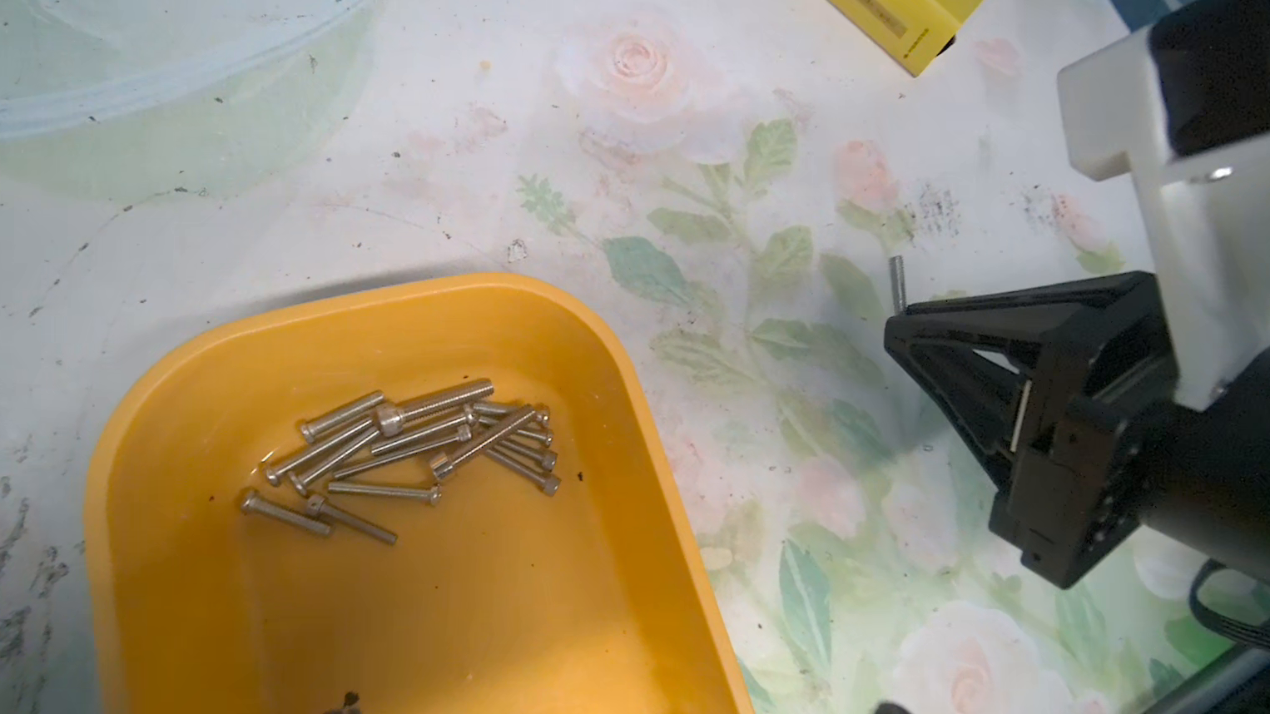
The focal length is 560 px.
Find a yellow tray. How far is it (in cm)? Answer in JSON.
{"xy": [523, 638], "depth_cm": 22.5}
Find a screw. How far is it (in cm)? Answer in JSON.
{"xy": [252, 503], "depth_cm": 21.1}
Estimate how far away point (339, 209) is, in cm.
25.8
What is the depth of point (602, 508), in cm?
24.2
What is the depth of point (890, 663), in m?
0.26
